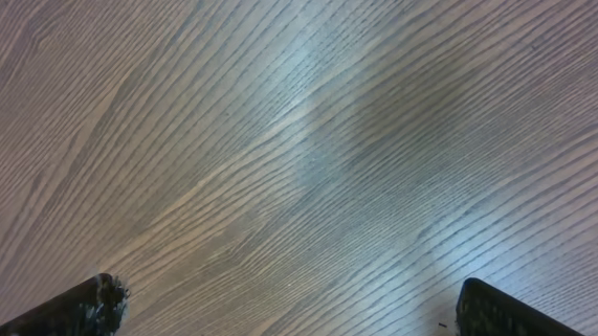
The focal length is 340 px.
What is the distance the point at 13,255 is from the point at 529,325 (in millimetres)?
525

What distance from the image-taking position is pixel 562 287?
1.019ft

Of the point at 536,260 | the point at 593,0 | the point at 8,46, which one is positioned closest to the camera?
the point at 593,0

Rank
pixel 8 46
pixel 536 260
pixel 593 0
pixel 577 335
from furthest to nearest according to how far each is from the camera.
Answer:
1. pixel 8 46
2. pixel 536 260
3. pixel 593 0
4. pixel 577 335

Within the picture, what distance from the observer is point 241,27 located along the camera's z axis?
0.29 meters

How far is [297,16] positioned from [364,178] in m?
0.15

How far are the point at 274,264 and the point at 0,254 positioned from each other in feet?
1.14

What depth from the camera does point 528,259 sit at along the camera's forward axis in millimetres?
308

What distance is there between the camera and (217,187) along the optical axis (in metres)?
0.34

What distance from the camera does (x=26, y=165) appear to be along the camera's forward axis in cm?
36.6

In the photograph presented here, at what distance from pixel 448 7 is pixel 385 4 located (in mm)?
48

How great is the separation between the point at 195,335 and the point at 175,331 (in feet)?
0.08

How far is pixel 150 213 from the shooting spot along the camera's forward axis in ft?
1.17

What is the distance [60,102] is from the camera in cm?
33.8

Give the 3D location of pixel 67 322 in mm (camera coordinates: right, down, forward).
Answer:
(-48, 32, 69)

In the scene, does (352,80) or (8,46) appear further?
(8,46)

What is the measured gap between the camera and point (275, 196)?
330 mm

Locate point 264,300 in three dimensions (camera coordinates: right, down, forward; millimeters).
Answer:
(-38, 144, 365)

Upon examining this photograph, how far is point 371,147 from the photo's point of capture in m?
0.30

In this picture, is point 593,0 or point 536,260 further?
point 536,260

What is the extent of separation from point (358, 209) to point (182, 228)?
184 mm

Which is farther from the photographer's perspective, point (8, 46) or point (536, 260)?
point (8, 46)

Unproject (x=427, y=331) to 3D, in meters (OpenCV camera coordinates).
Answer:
(0.131, 0.167, 0.345)
